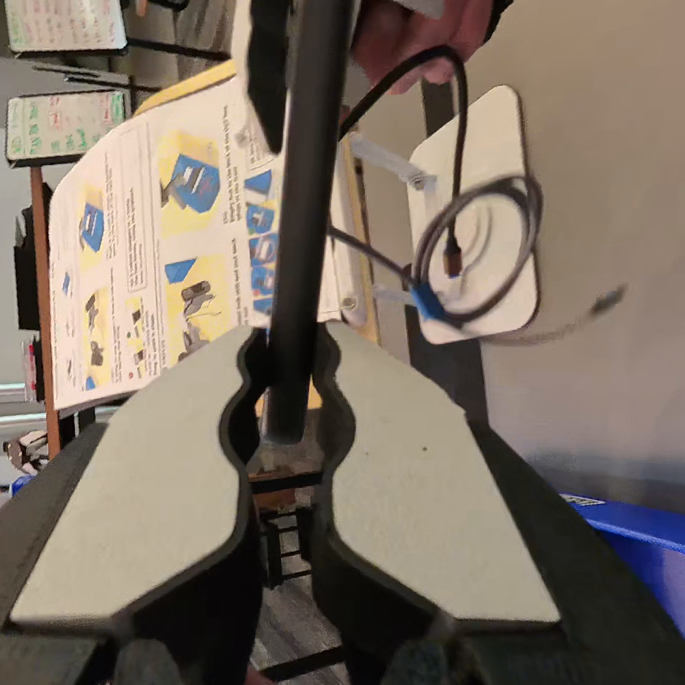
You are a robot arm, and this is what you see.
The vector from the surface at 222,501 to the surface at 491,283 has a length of 49.0 centimetres.
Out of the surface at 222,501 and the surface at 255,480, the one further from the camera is the surface at 255,480.
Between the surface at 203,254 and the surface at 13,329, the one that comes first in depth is the surface at 203,254.
